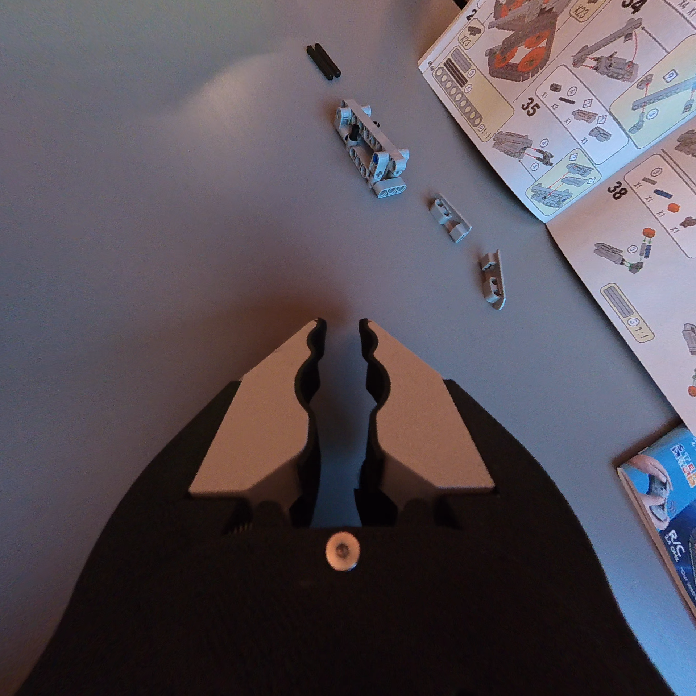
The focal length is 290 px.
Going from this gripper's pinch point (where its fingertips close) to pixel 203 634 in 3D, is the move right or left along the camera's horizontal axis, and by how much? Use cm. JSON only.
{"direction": "left", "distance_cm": 1.9}

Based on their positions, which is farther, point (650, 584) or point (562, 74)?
point (562, 74)

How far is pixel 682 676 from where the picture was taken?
0.492ft

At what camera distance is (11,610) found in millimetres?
96

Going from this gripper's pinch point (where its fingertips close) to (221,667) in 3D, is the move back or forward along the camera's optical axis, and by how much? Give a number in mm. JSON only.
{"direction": "back", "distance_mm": 114}

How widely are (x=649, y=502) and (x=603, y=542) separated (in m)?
0.04

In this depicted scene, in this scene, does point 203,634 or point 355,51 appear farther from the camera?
point 355,51

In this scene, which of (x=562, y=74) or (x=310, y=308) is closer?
(x=310, y=308)

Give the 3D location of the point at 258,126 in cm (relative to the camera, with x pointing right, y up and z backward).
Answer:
(-5.8, 14.3, -18.8)

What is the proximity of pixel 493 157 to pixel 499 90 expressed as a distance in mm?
47

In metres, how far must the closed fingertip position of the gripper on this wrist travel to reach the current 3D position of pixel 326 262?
0.04

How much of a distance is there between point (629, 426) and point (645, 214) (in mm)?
139

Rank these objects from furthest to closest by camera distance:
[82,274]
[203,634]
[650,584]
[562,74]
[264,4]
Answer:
1. [264,4]
2. [562,74]
3. [650,584]
4. [82,274]
5. [203,634]

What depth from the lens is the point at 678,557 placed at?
0.17m

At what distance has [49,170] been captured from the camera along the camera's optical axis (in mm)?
144

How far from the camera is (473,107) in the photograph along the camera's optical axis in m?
0.23

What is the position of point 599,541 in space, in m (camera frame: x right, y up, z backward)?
(0.139, -0.107, -0.162)

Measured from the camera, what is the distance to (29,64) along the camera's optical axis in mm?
158

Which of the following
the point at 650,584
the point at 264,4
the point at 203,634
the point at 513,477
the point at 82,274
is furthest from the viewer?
the point at 264,4

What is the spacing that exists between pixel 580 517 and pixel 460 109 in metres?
0.30

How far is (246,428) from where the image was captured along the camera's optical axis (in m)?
0.08

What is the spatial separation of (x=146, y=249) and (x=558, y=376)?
9.88 inches

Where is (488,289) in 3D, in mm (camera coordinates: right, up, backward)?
(92, 38, -192)

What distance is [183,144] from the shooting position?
0.17m

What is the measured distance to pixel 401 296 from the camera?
0.581 feet

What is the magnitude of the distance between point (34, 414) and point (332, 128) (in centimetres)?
23.0

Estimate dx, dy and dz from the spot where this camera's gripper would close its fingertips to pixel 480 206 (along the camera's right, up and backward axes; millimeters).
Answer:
(102, 94, -68)
